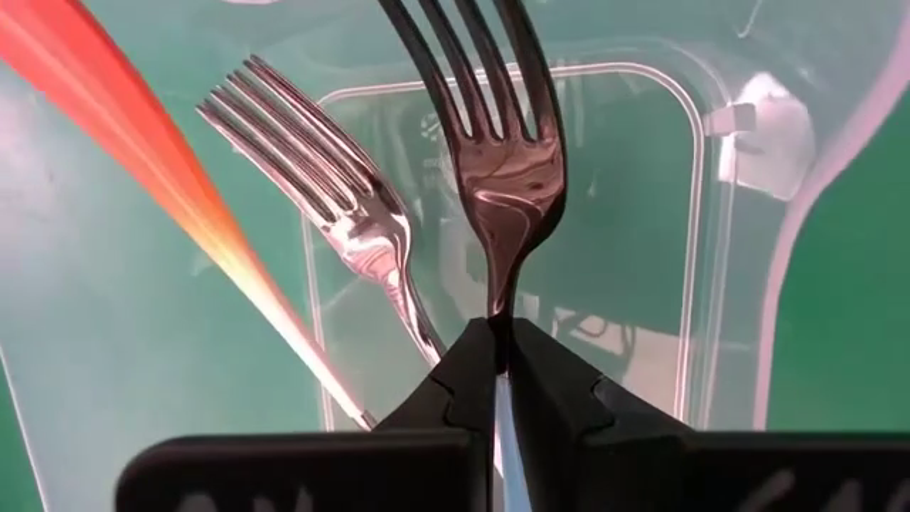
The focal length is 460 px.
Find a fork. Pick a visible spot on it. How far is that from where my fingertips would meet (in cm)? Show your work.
Where the fingertips would meet: at (502, 341), depth ≈ 11.0 cm
Fork: at (506, 162), depth ≈ 10.9 cm
Forward = object depth − fingertip depth = 10.9 − 11.0 = -0.1 cm
Right of the fingertips ≈ 0.1 cm
Down from the fingertips ≈ -4.2 cm
Straight-line distance = √(forward² + right² + down²) = √((-0.1)² + 0.1² + (-4.2)²) = 4.2 cm
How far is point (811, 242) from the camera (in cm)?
12.1
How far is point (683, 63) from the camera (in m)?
0.13
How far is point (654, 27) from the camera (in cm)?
12.8
